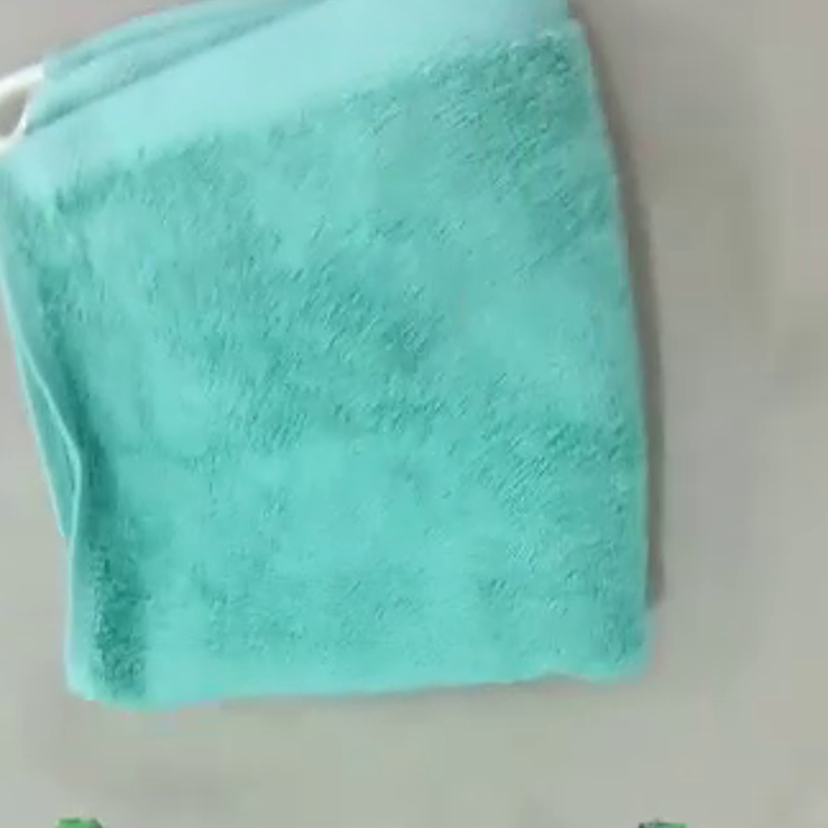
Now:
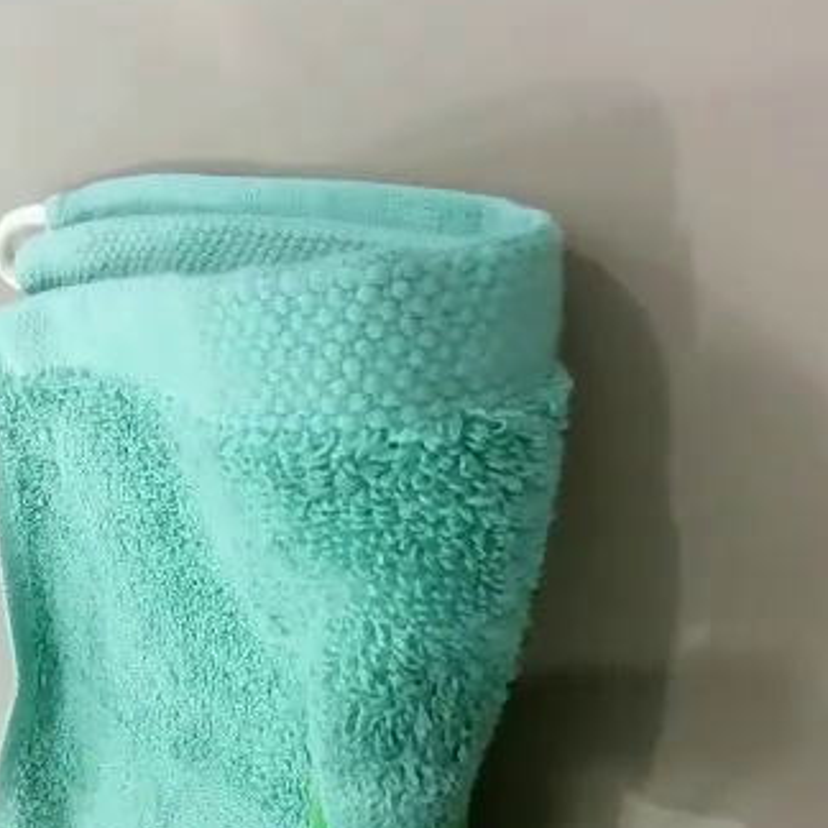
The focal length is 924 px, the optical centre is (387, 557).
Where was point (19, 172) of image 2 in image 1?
out of view
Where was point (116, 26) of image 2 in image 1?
out of view
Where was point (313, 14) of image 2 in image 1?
out of view
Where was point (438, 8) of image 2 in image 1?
out of view
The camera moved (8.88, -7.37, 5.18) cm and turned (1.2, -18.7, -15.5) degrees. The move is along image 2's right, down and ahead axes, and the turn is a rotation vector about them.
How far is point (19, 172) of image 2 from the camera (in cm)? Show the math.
Match in image 1: out of view, so can't triangulate
Depth by eye ≈ 21.8 cm
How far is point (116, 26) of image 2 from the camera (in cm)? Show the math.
Match in image 1: out of view, so can't triangulate
Depth by eye ≈ 17.3 cm
